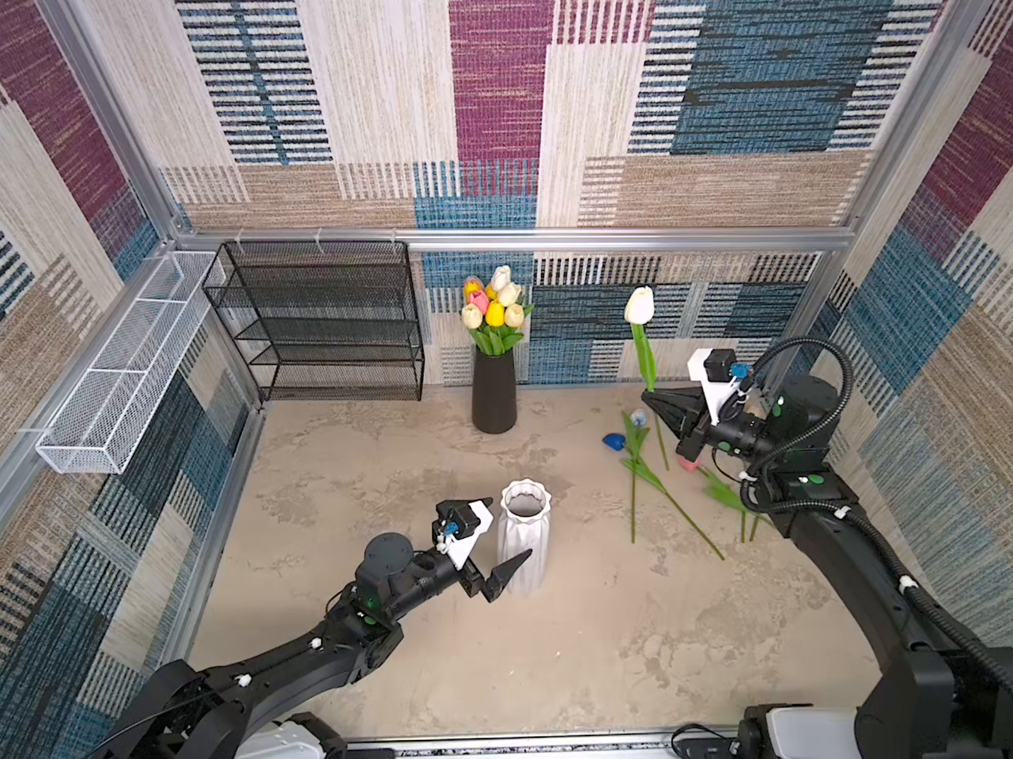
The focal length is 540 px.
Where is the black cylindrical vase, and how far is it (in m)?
(494, 379), 1.080 m
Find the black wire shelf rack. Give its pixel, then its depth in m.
(361, 338), 1.172 m
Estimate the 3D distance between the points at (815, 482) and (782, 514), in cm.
5.1
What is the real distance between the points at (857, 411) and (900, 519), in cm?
21.3
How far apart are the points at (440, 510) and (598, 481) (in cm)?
42.3
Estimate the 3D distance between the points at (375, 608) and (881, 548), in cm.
54.2
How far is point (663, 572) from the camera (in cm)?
95.2
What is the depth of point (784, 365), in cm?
122.4
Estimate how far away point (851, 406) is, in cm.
101.2
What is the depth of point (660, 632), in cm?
88.5
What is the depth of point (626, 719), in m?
0.80
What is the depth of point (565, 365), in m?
1.25
